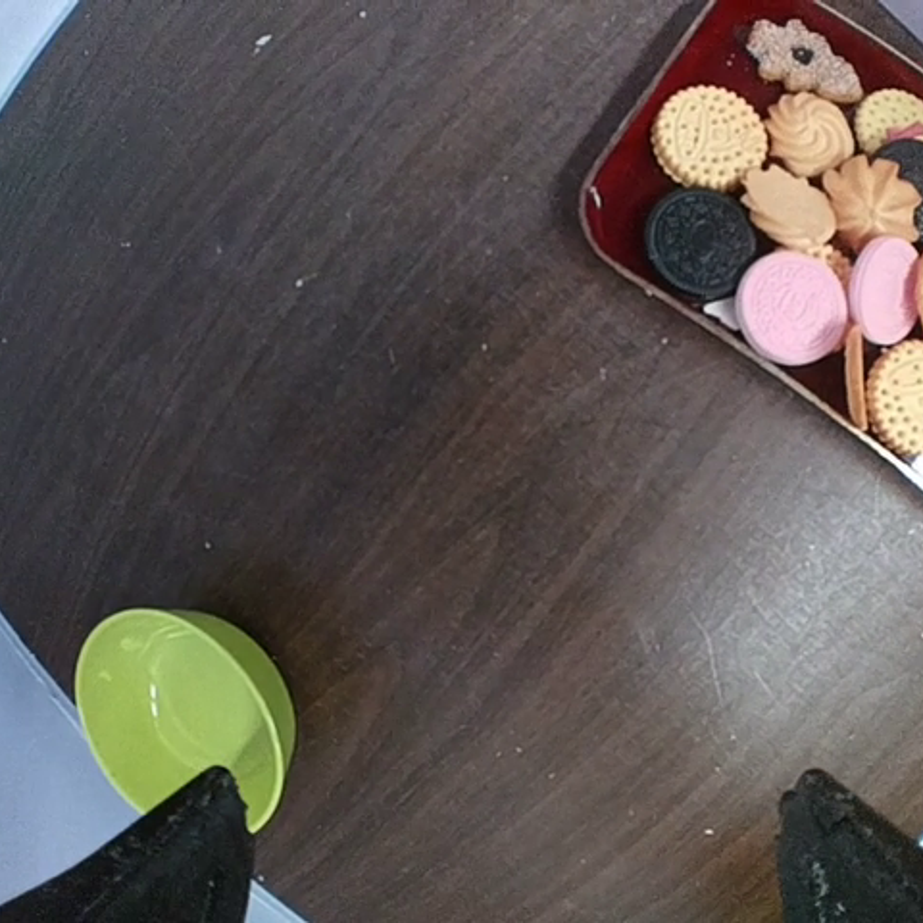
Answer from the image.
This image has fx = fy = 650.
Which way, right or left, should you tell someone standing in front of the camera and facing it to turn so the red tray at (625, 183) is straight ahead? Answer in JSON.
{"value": "left"}
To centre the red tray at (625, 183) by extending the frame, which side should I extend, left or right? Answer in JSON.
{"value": "right"}
